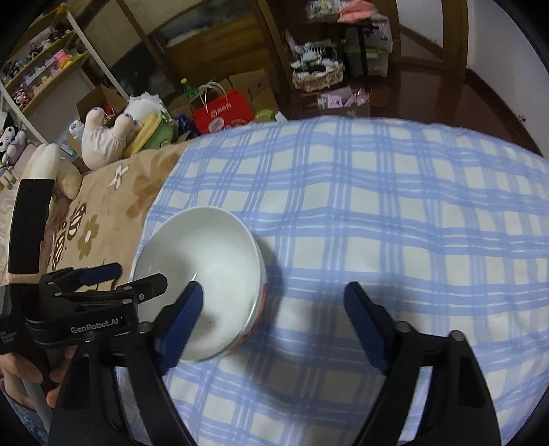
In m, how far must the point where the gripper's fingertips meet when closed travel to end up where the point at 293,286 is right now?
0.055

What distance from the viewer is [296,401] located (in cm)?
12.9

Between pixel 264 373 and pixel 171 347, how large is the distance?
11.7cm

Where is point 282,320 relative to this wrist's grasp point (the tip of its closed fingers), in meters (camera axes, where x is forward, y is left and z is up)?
(0.039, -0.007, -0.043)

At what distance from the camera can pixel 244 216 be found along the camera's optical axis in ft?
0.772

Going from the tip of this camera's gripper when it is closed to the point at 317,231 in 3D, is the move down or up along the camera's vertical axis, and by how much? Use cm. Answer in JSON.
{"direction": "up", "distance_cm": 3.3}

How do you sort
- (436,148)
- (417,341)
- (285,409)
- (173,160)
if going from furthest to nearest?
(173,160) → (436,148) → (285,409) → (417,341)

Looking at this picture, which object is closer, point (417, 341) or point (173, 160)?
point (417, 341)

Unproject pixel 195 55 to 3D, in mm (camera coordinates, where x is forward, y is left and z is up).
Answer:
(914, 483, 1059)

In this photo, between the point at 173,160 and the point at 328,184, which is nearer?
the point at 328,184

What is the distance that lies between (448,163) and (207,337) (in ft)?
1.061

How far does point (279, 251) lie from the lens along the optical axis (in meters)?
0.201

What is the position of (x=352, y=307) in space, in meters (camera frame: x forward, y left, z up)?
(0.098, -0.041, -0.041)

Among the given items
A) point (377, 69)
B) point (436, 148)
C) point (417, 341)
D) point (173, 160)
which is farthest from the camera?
point (377, 69)

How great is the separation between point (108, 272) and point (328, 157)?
28.6cm

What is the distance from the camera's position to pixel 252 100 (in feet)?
2.802

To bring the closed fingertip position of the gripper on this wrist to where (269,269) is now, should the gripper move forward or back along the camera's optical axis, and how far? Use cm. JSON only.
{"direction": "forward", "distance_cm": 6.8}

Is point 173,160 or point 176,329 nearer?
point 176,329

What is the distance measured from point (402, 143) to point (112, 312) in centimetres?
32.1

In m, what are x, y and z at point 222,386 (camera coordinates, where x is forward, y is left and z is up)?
(0.152, 0.048, -0.148)

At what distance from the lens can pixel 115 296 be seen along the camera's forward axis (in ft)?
0.355

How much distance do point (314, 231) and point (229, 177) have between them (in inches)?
5.65

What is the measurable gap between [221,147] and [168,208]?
0.413 feet

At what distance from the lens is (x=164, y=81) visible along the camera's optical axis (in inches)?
43.61

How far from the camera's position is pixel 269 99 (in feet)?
3.083

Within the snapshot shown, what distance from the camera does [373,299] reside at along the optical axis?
14.2cm

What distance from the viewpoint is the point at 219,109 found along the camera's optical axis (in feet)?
2.473
